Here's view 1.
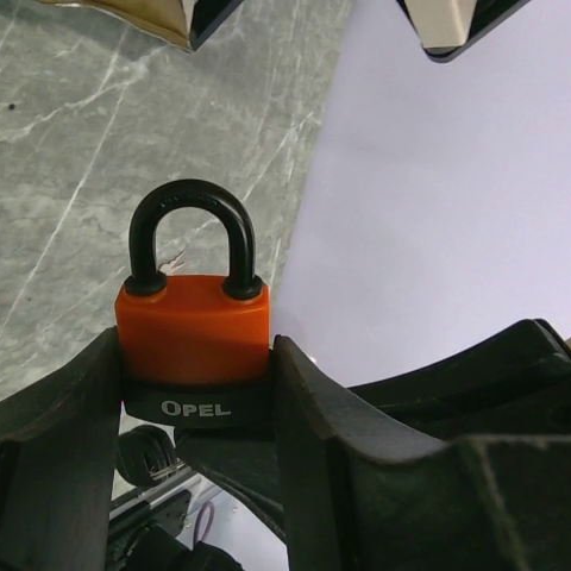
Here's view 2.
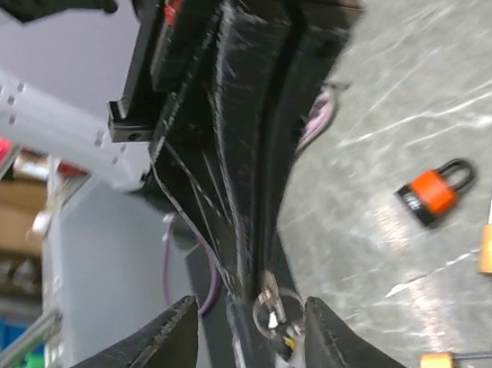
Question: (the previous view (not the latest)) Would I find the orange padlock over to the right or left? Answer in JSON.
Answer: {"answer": "left"}

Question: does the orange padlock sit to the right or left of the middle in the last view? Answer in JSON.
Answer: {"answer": "right"}

